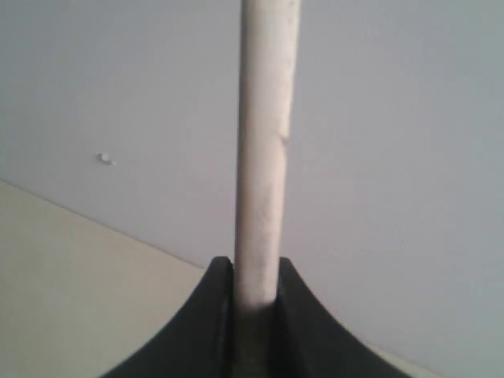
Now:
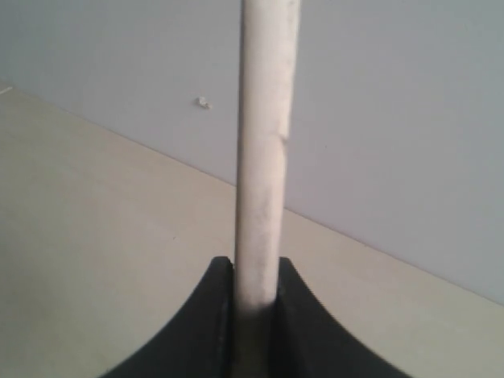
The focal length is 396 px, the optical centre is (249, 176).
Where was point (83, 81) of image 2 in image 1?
out of view
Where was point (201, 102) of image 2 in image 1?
[104, 158]
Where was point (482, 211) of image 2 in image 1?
[362, 269]
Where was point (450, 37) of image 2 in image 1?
[325, 120]
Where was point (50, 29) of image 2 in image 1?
out of view
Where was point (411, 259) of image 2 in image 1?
hidden
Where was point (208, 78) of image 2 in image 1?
[111, 136]
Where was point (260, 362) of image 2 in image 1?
on the gripper
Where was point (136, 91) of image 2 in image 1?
[33, 143]
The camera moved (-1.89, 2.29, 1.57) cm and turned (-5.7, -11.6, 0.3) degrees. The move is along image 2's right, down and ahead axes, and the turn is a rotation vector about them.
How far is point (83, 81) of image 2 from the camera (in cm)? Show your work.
Same point in image 1: out of view, so can't triangulate
Depth ≈ 67.4 cm
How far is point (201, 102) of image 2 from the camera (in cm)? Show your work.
Same point in image 1: (104, 158)
Lens distortion: small
With the camera's turn undone = (104, 158) rotated by (5.7, 11.6, -0.3) degrees = (189, 121)
Parallax in y = 121 − 102 = 19 px
Pixels from centre = 121 − 176 = -55 px
Depth = (focal length × move down − pixels from centre × move ahead) / parallax = (396 × 2.29 − (-55) × 1.57) / 19 = (906.84 − (-86.35)) / 19 = 993.19 / 19 = 52.3 cm
